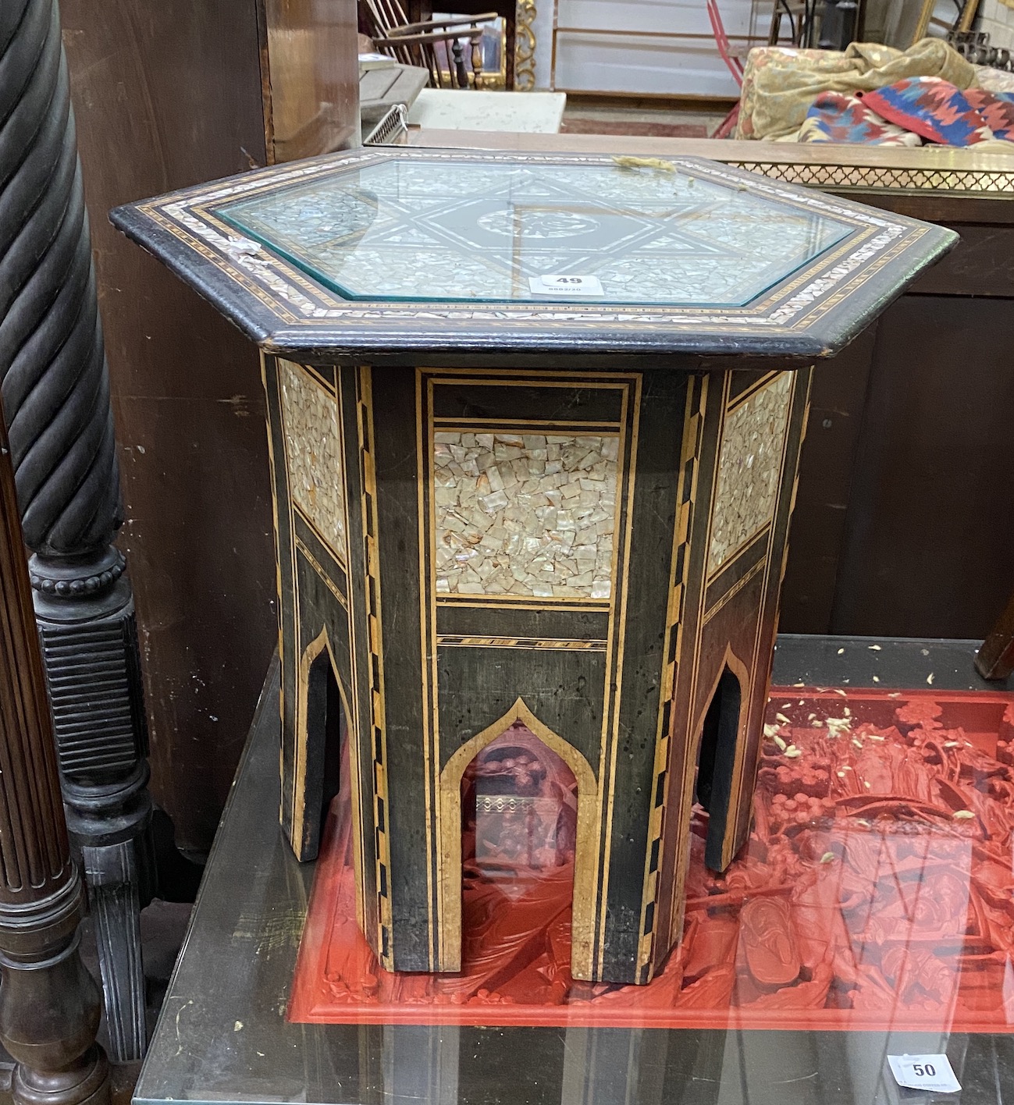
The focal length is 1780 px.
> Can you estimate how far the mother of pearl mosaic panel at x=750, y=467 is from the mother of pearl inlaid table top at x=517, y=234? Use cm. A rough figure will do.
18
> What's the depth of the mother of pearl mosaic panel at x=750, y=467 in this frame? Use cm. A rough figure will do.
98
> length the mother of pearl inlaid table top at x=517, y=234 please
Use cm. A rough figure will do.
44
